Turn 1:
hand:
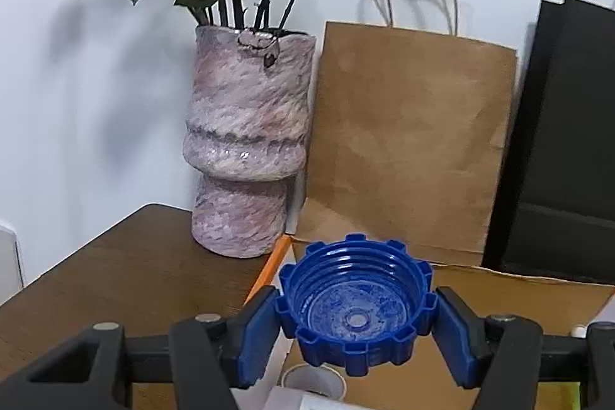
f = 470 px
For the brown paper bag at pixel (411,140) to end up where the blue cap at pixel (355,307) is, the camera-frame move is 6 cm to the left, 8 cm down and 32 cm back.
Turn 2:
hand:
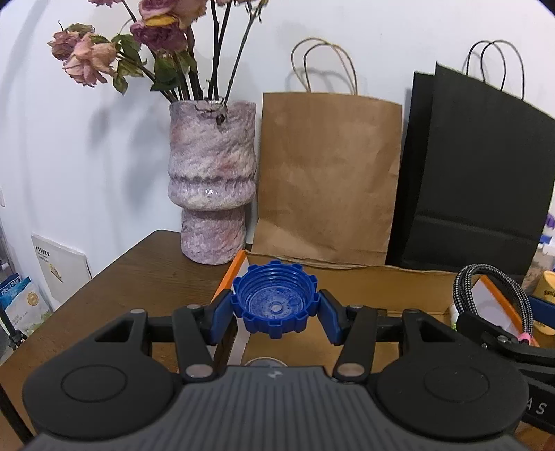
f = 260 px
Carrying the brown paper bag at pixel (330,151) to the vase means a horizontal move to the left in the frame.
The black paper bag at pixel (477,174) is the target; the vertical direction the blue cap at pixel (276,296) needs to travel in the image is up.
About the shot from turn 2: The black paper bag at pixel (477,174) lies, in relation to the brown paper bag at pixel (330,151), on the right side of it in the image.
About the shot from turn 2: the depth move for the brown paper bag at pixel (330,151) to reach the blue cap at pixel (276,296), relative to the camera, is closer
